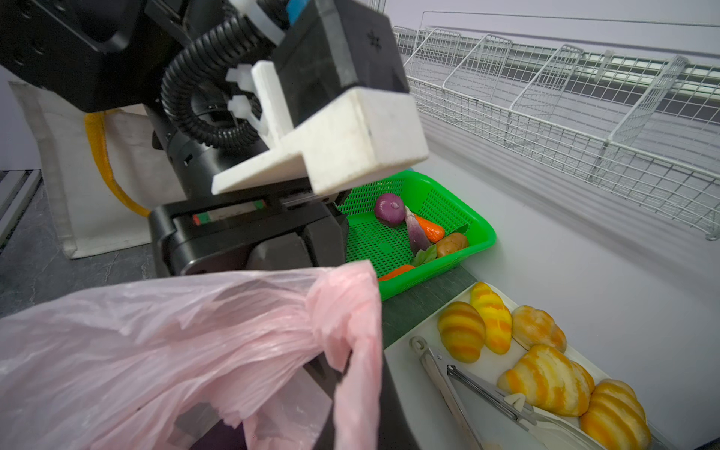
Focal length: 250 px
Prompt: How much is the width of the purple onion at pixel (388,205)?
[a] 157 mm [b] 104 mm [c] 45 mm [d] 68 mm
Response: [d] 68 mm

Prompt: How far away does the green basket at pixel (378,242) sit from the point where this was shot?
[a] 822 mm [b] 542 mm
Response: [b] 542 mm

Prompt: Is it the purple onion at pixel (388,205) or the white tray at pixel (431,422) that's farther from the camera?
[a] the white tray [b] the purple onion
Response: [b] the purple onion

